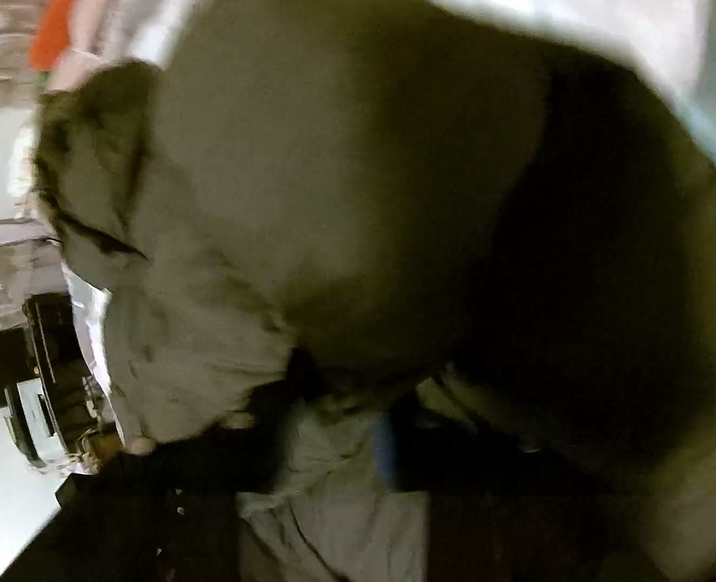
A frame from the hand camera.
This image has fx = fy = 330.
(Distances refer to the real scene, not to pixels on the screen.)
A straight line from the spot at (49, 258) to the spot at (62, 215) would be 1501 mm long.
From where the picture was taken, the spot at (49, 258) is about 1103 mm away.
From the viewpoint of this photo, the spot at (95, 135) is 195 mm away.
The spot at (66, 244) has a depth from the camera of 242 mm.
Relative to the camera, the spot at (62, 215) sits at a depth of 238 mm.
Out of the spot at (87, 159) and the spot at (127, 37), closest to the camera is the spot at (87, 159).
The spot at (98, 152) sits 197 mm from the camera.
The segment joining the spot at (95, 135) and the spot at (98, 152) has a length of 20 mm.
